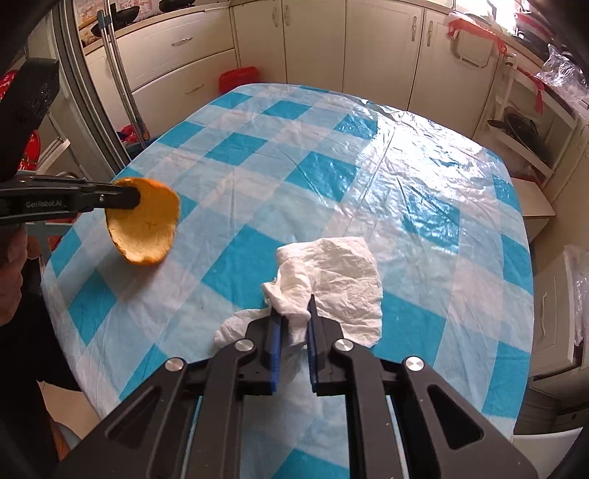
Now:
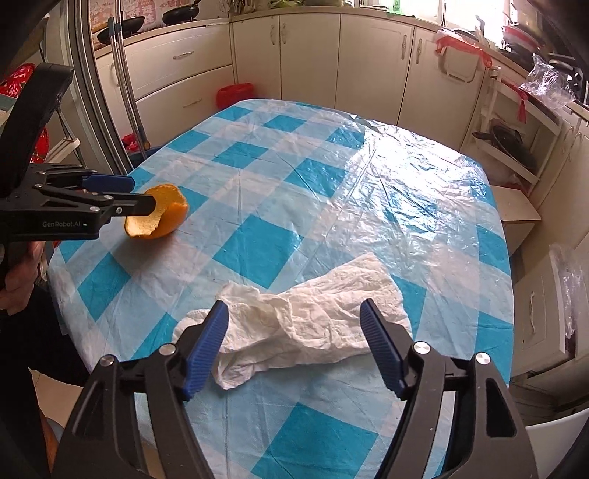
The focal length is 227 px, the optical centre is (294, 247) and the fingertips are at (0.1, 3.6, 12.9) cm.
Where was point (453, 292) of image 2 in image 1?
[474, 320]
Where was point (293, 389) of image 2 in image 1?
[291, 436]
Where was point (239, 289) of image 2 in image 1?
[231, 322]
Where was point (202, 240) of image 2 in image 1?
[191, 258]
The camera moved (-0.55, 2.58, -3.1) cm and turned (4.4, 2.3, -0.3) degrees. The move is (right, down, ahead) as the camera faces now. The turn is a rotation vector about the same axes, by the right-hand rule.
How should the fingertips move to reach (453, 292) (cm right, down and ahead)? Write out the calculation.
Same point in image 1: (474, 320)
Lens distortion: too large to triangulate
Depth by eye ≈ 15.0 cm
Right of the camera ≈ 13.1 cm
Down from the camera ≈ 3.7 cm
From the fingertips = (right, down, depth) − fingertips = (13.1, 3.7, 15.0) − (0.1, 3.6, 12.9) = (13.0, 0.1, 2.1) cm
Would the fingertips close on that exact spot? no
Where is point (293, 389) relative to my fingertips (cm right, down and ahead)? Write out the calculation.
Same point in image 1: (291, 436)
Lens distortion: too large to triangulate
Depth by eye ≈ 11.5 cm
Right of the camera ≈ 0.0 cm
Down from the camera ≈ 8.4 cm
From the fingertips = (right, down, depth) − fingertips = (0.0, 8.4, 11.5) − (0.1, 3.6, 12.9) = (-0.1, 4.8, -1.4) cm
Would the fingertips close on that exact spot? no
